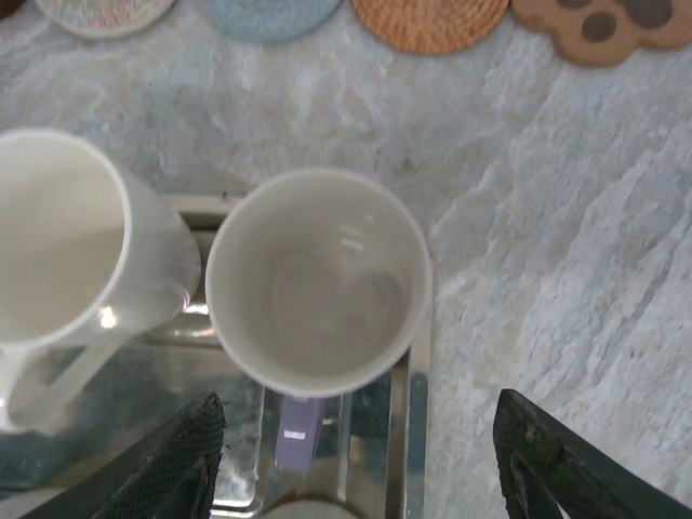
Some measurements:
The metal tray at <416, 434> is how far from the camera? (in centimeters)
22.8 cm
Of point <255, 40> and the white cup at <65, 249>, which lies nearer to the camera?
the white cup at <65, 249>
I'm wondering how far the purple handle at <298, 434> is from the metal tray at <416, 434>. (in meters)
0.084 m
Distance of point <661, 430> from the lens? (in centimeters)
22.6 cm
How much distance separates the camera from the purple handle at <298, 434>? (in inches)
6.7 in
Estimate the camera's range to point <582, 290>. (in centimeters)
24.1 cm
